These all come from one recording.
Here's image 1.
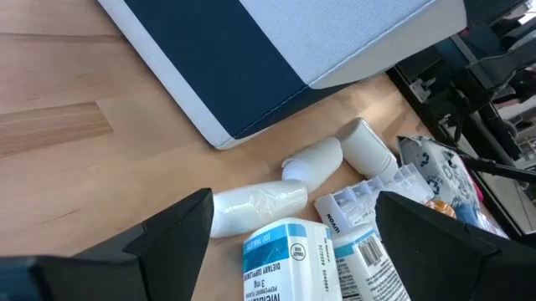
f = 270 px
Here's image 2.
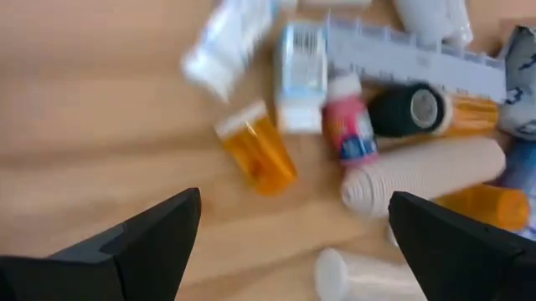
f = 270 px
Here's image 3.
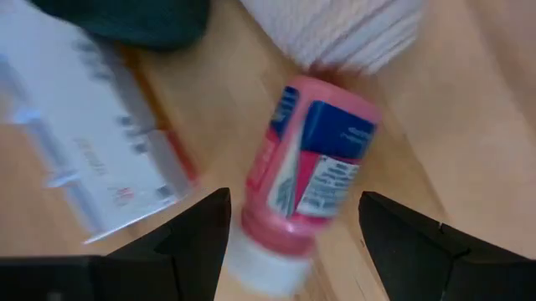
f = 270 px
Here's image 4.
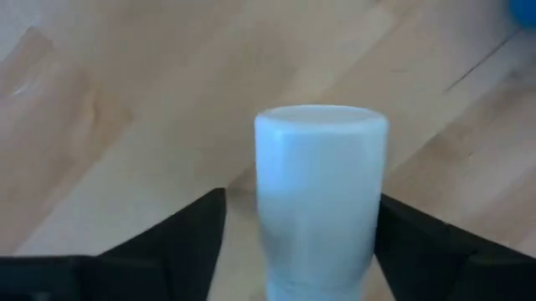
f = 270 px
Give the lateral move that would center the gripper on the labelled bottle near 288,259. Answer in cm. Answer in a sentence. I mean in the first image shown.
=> That's 0.1 cm to the left.
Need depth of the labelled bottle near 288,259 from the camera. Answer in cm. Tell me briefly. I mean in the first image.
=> 13.5 cm or so.
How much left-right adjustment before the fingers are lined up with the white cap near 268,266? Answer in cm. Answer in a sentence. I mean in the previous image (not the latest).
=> I'd say 1.1 cm to the left.
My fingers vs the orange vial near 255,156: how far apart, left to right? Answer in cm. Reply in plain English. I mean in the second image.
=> Roughly 2.3 cm to the left for the orange vial near 255,156.
